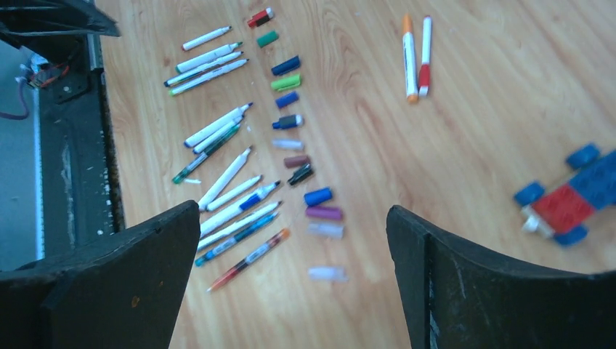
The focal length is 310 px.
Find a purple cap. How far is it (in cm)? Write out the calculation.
Pixel: (322, 212)
Edges: (305, 211), (342, 214)
Span in the image = sqrt((342 - 305)**2 + (214 - 211)**2) = 37 px
Actual span ~ 4.3 cm
Distance from the camera = focal length * actual span / span in the image = 310 * 4.3 / 37 = 36.0 cm
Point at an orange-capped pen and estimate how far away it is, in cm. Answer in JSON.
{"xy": [407, 22], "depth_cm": 40.1}
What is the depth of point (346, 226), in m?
0.359
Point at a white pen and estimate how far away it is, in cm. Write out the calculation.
Pixel: (225, 49)
Edges: (177, 70), (242, 43)
Span in the image = sqrt((242 - 177)**2 + (70 - 43)**2) = 70 px
Actual span ~ 10.8 cm
Distance from the camera = focal length * actual span / span in the image = 310 * 10.8 / 70 = 47.8 cm
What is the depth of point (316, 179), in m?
0.383
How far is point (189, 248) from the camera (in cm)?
13.6
